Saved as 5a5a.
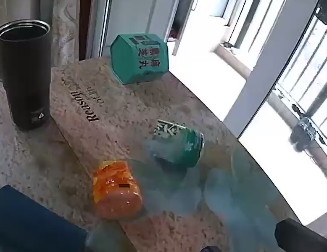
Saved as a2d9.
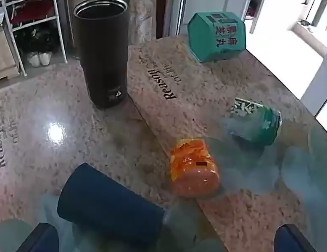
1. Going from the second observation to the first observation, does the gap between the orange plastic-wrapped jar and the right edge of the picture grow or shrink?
grow
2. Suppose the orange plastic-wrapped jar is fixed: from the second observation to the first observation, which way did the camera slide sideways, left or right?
right
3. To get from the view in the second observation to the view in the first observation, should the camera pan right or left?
right
